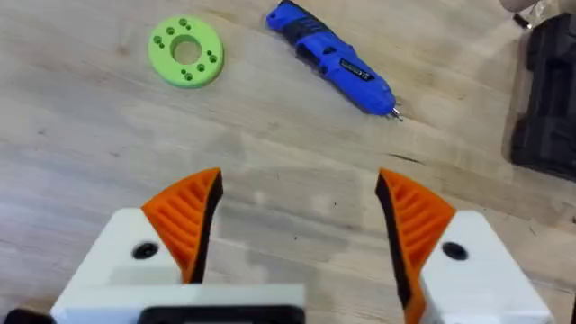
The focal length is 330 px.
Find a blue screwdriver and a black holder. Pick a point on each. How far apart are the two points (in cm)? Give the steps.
Blue screwdriver: pixel (333, 58), depth ≈ 43.7 cm
Black holder: pixel (549, 100), depth ≈ 50.8 cm
Difference across the image ≈ 34.6 cm
Depth difference = 50.8 − 43.7 = 7.1 cm
Total distance = √(difference across the image² + depth difference²) = √(34.6² + 7.1²) = 35.3 cm
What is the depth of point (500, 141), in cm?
53.8
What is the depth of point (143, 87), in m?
0.434
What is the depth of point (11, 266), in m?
0.396
